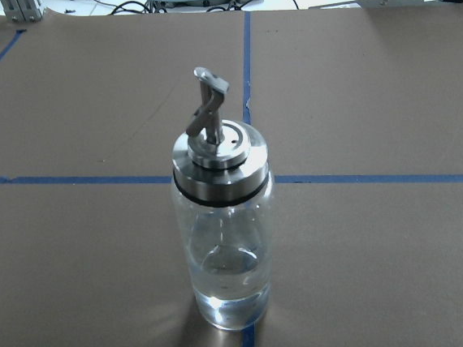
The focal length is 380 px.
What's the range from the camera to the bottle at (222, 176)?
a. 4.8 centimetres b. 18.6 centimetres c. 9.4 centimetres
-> b
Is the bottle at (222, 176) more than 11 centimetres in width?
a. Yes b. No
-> b
